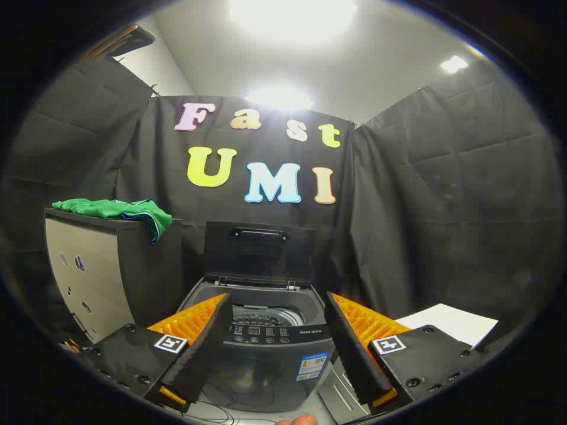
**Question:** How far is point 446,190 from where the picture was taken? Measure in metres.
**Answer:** 0.653 metres.

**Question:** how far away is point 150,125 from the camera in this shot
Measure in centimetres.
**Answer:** 101.3 centimetres.

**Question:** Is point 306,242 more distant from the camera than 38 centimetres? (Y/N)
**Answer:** Y.

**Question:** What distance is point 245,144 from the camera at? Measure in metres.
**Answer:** 1.233 metres.

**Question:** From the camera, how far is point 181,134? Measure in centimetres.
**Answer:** 110.6 centimetres.

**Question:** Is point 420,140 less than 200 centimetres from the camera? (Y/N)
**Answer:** Y.

